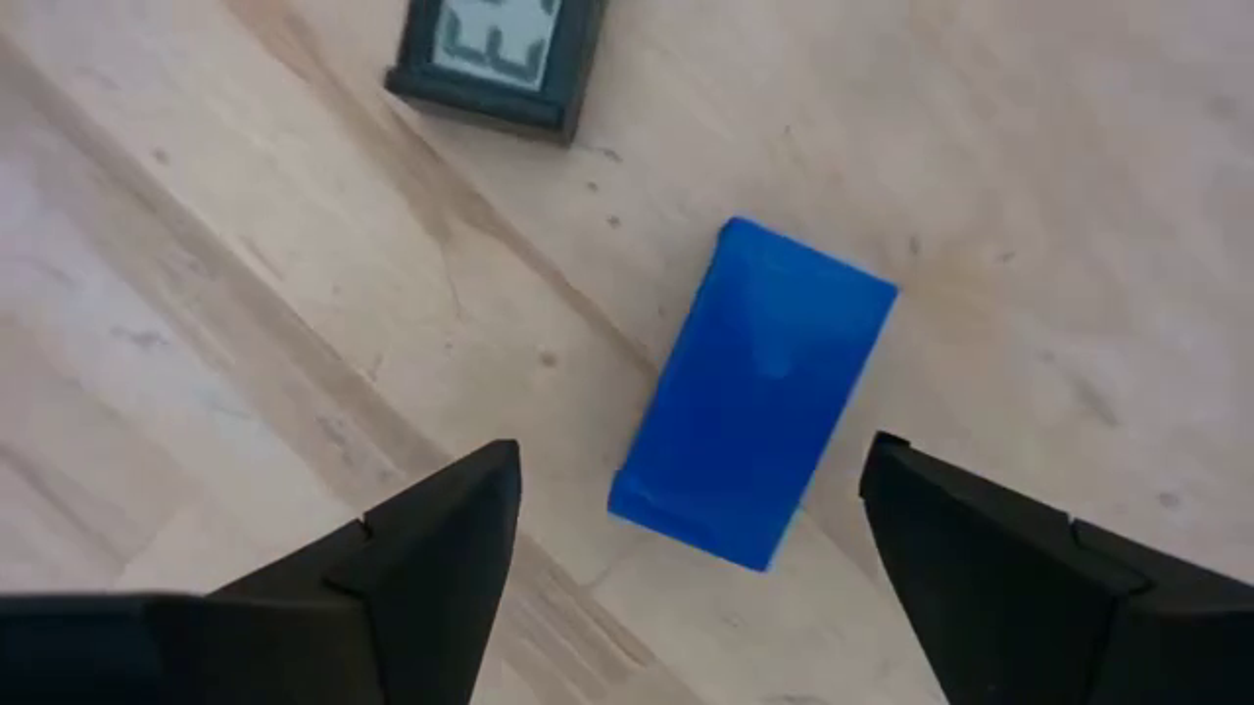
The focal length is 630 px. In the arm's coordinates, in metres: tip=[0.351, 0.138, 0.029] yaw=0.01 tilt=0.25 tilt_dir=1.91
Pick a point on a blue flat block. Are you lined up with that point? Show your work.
Blue flat block: pixel (755, 394)
Spot straight below the gripper: (691, 436)
Gap right in the image: about 0.012 m
Gap up in the image: about 0.009 m
Image right, in the arm's axes = (cos(yaw), sin(yaw)) = (cos(0.01), sin(0.01)) = (1.000, 0.010)
Image up, in the arm's axes = (-sin(yaw), cos(yaw)) = (-0.010, 1.000)
Move = gap right * image right + gap up * image up = 0.012 * (1.000, 0.010) + 0.009 * (-0.010, 1.000) = (0.012, 0.009) m
Goal = tip + move = (0.351, 0.138) + (0.012, 0.009) = (0.363, 0.147) m
Length of the move = sqrt(0.012^2 + 0.009^2) = 0.015 m
Lined up (within 0.02 m)? 0.015 < 0.02, so yes
